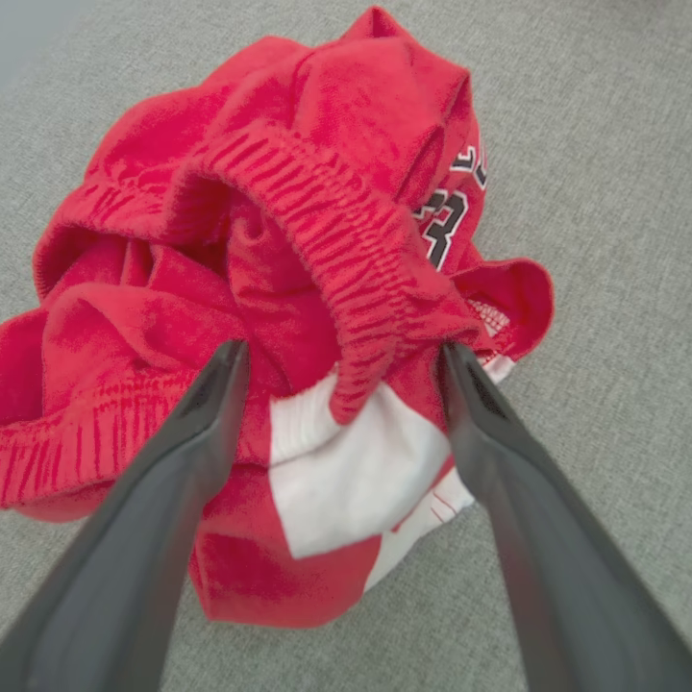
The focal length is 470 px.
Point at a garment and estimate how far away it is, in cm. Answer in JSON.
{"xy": [284, 188], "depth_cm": 8.9}
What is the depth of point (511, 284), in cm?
15.2
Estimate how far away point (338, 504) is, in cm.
9.7
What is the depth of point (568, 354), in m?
0.162
